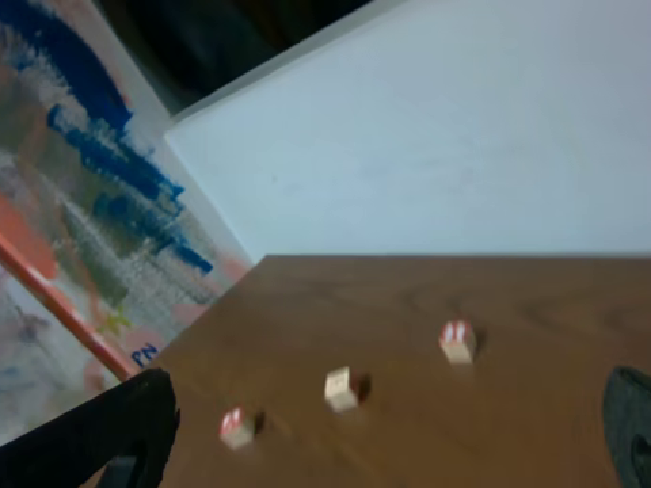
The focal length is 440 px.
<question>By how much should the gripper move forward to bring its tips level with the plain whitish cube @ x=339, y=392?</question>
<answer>32.5 centimeters</answer>
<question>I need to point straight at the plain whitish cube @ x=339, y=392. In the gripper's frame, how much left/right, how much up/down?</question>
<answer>left: 5.3 centimeters / down: 30.4 centimeters</answer>
